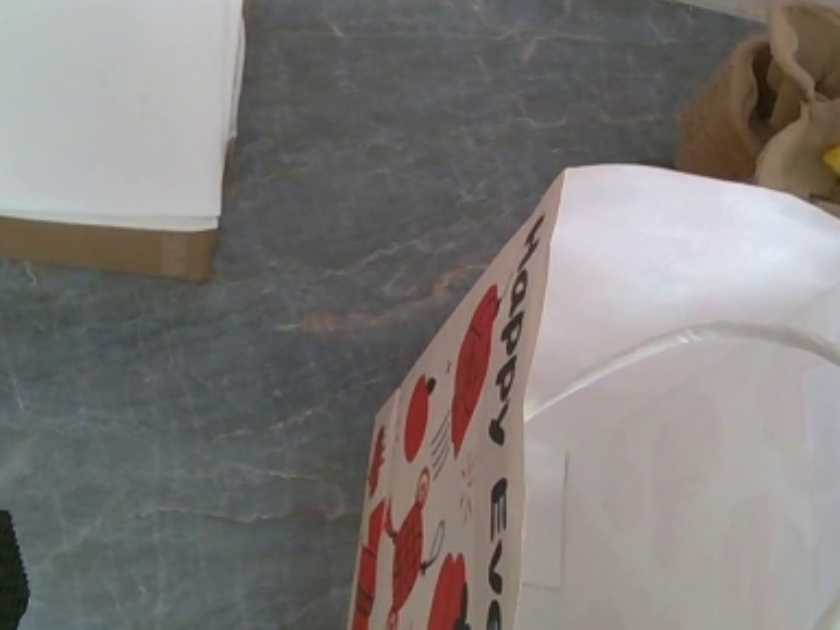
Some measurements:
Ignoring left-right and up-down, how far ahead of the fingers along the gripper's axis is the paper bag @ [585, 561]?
9.4 inches
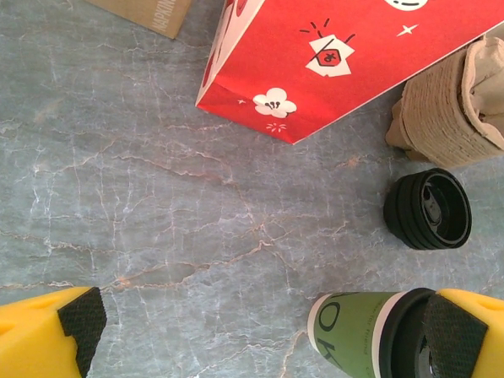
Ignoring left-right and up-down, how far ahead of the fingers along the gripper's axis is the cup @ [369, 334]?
3.9 inches
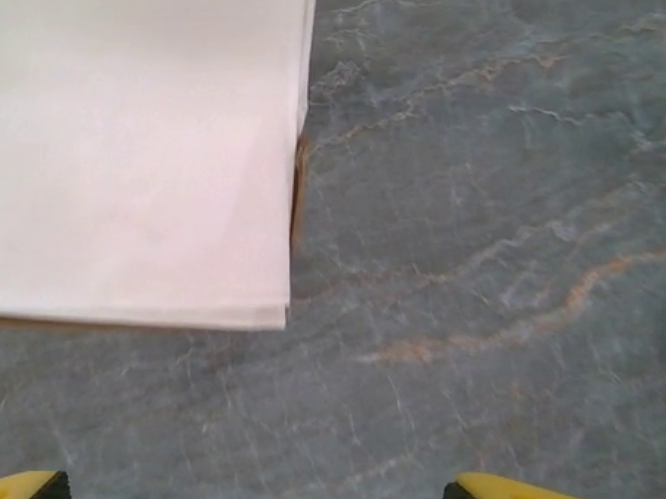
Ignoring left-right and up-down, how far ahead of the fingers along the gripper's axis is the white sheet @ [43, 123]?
4.3 inches
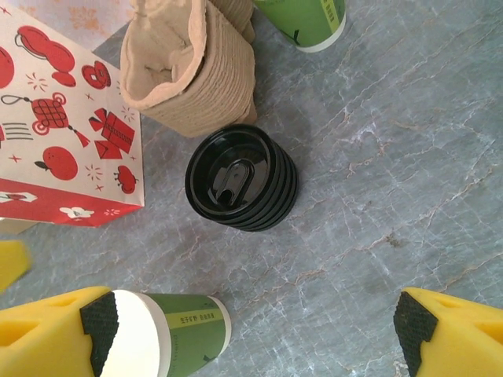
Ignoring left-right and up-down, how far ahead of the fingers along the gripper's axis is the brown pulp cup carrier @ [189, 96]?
7.5 inches
